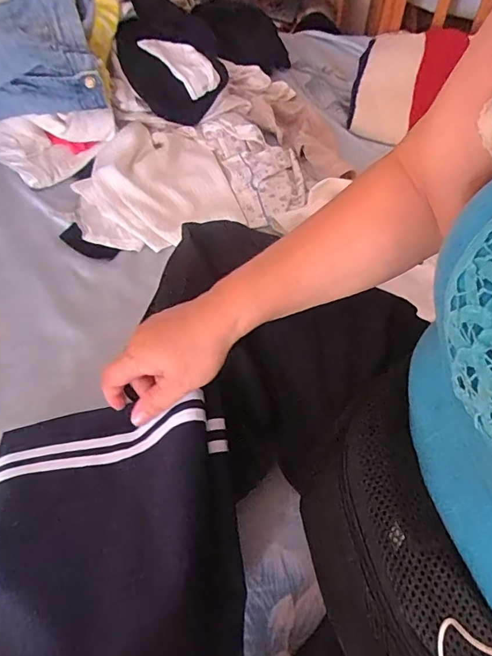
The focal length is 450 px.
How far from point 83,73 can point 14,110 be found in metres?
0.127

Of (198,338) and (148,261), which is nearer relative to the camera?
(198,338)

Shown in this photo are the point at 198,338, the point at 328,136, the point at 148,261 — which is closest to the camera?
the point at 198,338

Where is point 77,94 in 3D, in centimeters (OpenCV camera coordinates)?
(-26.5, -37.0, 74.9)

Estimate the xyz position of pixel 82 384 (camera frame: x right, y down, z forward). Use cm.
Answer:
(-20.1, 7.1, 58.2)

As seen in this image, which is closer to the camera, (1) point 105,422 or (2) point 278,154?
(1) point 105,422

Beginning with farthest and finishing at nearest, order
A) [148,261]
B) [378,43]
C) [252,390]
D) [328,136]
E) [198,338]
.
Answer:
[378,43], [328,136], [148,261], [252,390], [198,338]

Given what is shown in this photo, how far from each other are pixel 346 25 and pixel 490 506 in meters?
1.793

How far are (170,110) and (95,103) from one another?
0.477 feet

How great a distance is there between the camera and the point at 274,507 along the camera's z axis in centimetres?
47.1

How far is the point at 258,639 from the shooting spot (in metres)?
0.409

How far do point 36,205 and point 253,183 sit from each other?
0.353 meters

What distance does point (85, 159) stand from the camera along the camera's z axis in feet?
2.686

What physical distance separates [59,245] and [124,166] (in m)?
0.173

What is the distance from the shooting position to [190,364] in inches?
14.16

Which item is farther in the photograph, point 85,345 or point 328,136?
point 328,136

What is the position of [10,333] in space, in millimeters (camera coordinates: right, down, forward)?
(-303, 8, 614)

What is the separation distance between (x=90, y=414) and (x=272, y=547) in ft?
0.741

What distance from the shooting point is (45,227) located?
28.95 inches

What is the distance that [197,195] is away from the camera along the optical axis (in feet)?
2.519

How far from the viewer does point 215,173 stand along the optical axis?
0.794 metres

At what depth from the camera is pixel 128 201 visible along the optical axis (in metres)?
0.731

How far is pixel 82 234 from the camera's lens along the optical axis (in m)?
0.715
